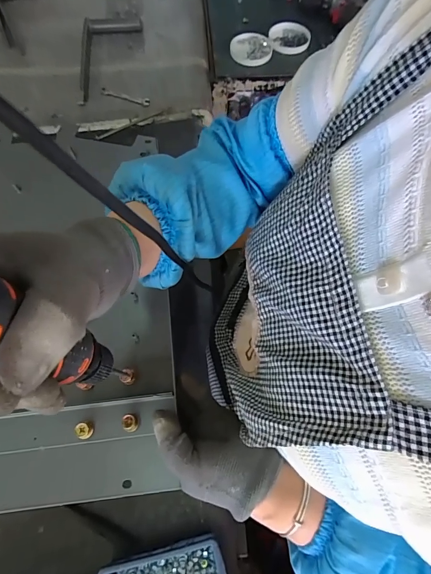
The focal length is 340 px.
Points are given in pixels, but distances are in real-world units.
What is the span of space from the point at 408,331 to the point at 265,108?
0.23m

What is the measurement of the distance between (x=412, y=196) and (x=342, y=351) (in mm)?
96

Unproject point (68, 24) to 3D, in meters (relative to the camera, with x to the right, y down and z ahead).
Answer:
(-0.441, -0.789, 1.008)

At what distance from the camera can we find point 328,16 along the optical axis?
896mm

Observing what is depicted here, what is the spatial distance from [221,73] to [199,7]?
13.97 inches

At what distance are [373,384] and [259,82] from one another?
853 mm

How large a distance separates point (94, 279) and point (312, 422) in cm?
15.6

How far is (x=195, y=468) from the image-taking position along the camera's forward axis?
0.29m

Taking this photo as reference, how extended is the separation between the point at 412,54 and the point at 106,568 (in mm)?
554

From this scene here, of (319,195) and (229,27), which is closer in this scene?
(319,195)

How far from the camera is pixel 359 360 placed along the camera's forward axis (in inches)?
7.56

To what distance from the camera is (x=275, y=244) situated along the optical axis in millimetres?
257

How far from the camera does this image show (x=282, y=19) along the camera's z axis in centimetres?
89.9

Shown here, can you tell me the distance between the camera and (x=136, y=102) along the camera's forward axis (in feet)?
2.58

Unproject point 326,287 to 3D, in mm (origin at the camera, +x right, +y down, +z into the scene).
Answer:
(71, 0, 214)

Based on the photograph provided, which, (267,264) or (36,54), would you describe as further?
(36,54)

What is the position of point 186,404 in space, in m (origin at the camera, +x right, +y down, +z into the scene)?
(-0.032, 0.128, 0.365)

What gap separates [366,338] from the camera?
0.625ft

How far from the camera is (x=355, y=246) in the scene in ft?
0.67

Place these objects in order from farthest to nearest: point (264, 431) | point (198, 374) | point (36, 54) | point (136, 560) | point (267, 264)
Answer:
point (36, 54), point (198, 374), point (136, 560), point (267, 264), point (264, 431)

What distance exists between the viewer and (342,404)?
0.642ft

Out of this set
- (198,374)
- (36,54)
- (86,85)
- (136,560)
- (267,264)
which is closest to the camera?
(267,264)

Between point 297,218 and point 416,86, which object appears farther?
point 297,218
